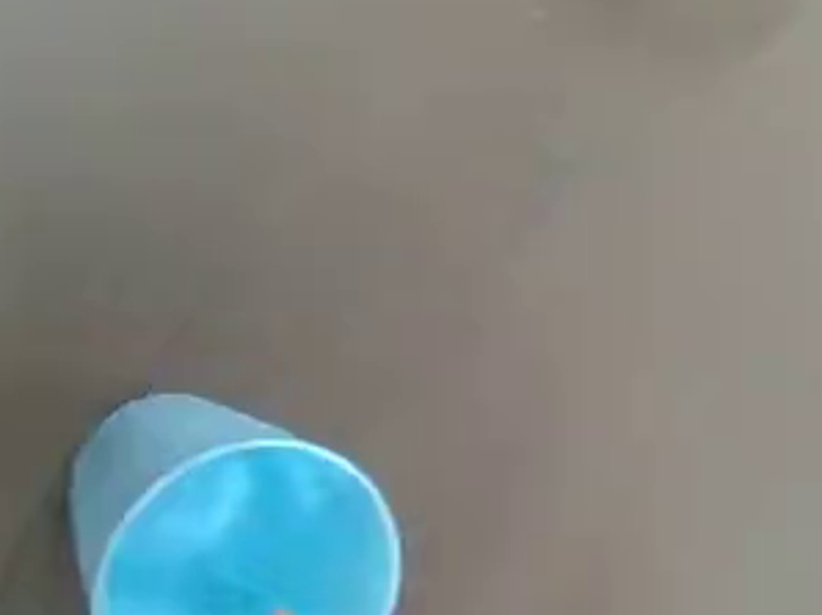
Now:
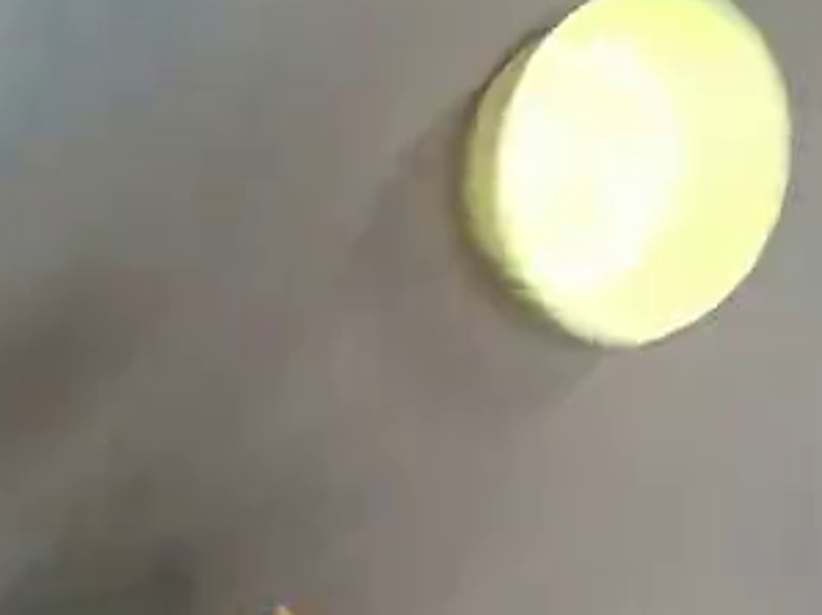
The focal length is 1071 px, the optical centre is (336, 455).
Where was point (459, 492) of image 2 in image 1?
[670, 161]
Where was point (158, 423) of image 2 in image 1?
[345, 83]
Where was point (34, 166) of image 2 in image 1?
out of view
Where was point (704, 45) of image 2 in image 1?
out of view
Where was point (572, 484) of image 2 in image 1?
[787, 148]
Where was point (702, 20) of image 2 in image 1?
out of view
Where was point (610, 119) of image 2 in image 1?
out of view
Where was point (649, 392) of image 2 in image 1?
out of view
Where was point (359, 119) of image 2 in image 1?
out of view
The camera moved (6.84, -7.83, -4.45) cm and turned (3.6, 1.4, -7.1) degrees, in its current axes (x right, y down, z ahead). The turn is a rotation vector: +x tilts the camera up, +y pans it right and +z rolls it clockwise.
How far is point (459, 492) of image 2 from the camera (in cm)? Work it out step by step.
Same point in image 1: (670, 161)
Lens distortion: small
Corrected for the turn = (670, 161) rotated by (-3.6, -1.4, 7.1) degrees = (666, 275)
Shift in y = 275 - 492 = -217 px
Pixels from centre = 275 - 455 = -180 px
Depth = (focal length · move down - pixels from centre · move ahead) / shift = (1071 · (-7.83) - (-180) · (-4.45)) / (-217) = (-8385.93 - 801) / (-217) = -9186.93 / (-217) = 42.3 cm
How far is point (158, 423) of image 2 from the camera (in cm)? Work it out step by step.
Same point in image 1: (345, 83)
Lens distortion: small
Corrected for the turn = (345, 83) rotated by (-3.6, -1.4, 7.1) degrees = (360, 159)
Shift in y = 159 - 423 = -264 px
Pixels from centre = 159 - 455 = -296 px
Depth = (focal length · move down - pixels from centre · move ahead) / shift = (1071 · (-7.83) - (-296) · (-4.45)) / (-264) = (-8385.93 - 1317.2) / (-264) = -9703.13 / (-264) = 36.8 cm
